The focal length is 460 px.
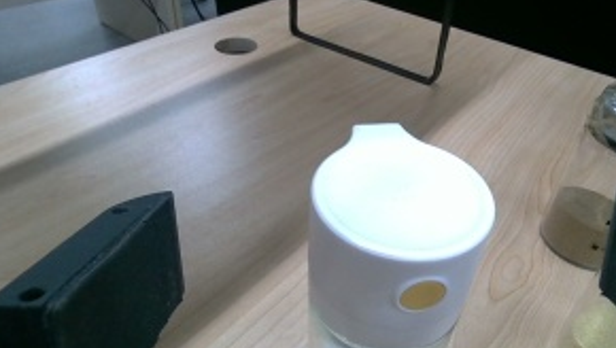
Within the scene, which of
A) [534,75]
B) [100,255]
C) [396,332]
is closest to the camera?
[100,255]

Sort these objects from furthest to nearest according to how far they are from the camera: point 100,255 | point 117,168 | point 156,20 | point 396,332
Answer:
point 156,20 > point 117,168 > point 396,332 > point 100,255

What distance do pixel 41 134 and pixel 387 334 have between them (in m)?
0.403

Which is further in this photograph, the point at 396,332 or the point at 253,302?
the point at 253,302

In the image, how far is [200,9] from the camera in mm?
2193

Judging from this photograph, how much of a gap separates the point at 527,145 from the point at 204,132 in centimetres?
32.3

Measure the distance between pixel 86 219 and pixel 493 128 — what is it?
1.282 ft

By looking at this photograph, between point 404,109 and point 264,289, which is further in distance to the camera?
point 404,109

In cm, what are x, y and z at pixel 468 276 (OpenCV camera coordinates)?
(6.1, 3.9, 16.9)

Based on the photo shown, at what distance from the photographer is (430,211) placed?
17.0 centimetres

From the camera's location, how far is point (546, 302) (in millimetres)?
303

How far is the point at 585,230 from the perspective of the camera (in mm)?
312

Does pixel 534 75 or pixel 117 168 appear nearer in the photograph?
pixel 117 168

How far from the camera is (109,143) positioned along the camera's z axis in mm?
442

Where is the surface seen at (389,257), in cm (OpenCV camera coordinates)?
(2.8, 2.9, 15.5)

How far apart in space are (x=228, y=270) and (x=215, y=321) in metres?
0.041

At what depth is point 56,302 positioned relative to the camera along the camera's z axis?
0.198 ft

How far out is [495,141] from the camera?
0.456 meters

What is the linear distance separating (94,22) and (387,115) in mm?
2142

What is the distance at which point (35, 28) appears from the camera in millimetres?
2163

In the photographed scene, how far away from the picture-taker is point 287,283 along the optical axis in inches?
12.45

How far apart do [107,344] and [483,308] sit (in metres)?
0.280

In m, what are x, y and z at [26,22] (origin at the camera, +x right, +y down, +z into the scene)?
(-1.280, -0.694, 2.207)
